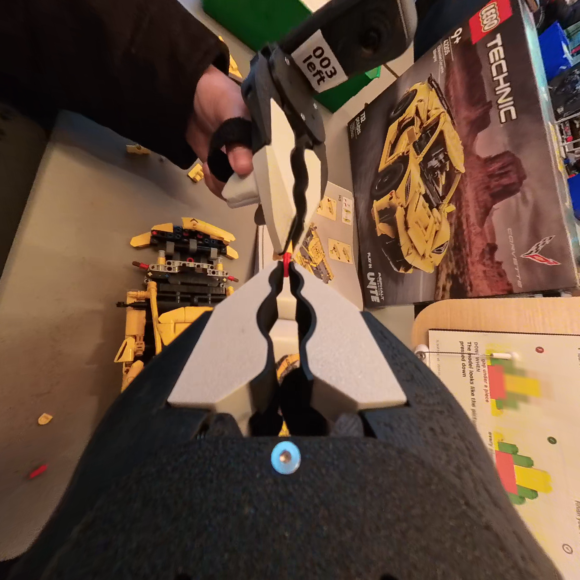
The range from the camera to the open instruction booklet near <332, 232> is 0.439 m.
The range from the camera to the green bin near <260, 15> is 0.356 m.
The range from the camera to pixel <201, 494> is 0.045 m.
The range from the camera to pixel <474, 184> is 0.319 m.
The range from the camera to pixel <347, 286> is 0.412 m.
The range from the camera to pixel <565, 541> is 0.219 m.
